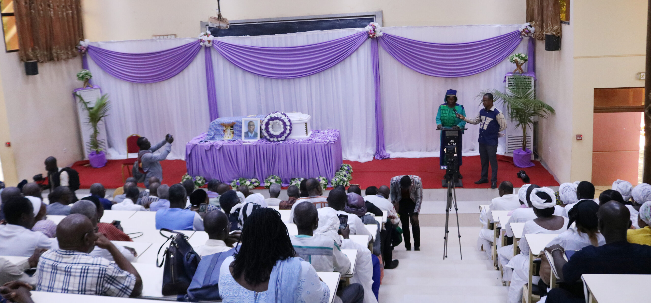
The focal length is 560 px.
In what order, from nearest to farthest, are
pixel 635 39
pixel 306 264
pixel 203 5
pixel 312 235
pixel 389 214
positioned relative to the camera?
pixel 306 264 → pixel 312 235 → pixel 389 214 → pixel 635 39 → pixel 203 5

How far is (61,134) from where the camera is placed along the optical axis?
34.1ft

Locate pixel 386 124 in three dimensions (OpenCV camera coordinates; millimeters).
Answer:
(1134, -497, 10367)

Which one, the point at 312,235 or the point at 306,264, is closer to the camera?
the point at 306,264

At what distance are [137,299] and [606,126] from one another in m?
7.29

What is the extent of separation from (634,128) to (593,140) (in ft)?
1.84

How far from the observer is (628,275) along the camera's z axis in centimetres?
294

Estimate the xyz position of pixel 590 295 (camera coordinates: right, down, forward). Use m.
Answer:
(1.38, 0.75, 2.90)

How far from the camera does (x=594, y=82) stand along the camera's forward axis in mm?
7512

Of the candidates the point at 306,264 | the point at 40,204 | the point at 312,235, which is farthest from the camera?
the point at 40,204

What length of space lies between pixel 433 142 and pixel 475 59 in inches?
66.0

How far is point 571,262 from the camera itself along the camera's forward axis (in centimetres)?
310

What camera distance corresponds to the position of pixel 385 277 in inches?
207

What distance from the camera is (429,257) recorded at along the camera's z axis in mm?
6133

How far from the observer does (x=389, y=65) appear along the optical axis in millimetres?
10102

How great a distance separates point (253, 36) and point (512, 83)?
4629 mm

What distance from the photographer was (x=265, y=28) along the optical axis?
10391 mm

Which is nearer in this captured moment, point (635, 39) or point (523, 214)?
point (523, 214)

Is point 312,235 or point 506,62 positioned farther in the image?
point 506,62

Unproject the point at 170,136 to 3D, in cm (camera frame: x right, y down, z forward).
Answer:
(-225, -22, 811)

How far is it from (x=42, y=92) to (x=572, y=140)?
28.7 feet

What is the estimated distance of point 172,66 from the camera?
10.6 meters

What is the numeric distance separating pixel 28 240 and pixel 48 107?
7141 mm
